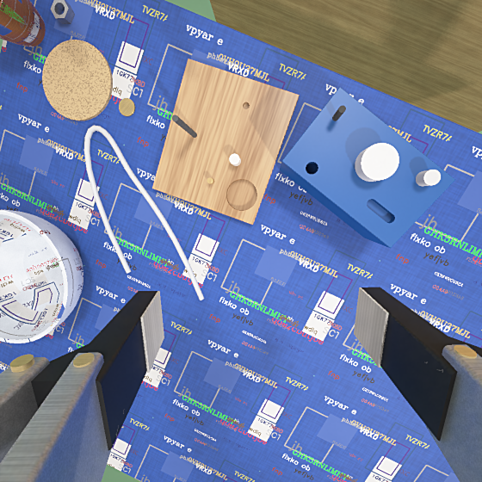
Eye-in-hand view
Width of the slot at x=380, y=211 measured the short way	9 mm
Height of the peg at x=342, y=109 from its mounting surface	22 mm
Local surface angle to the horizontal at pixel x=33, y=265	0°
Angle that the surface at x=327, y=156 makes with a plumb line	90°
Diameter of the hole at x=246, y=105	7 mm
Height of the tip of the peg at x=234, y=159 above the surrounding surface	13 mm
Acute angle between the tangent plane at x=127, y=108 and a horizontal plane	0°
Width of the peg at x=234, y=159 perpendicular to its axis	11 mm
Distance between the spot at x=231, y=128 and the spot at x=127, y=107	130 mm
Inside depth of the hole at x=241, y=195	7 mm
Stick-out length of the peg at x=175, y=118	61 mm
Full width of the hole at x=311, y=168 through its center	11 mm
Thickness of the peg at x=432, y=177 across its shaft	13 mm
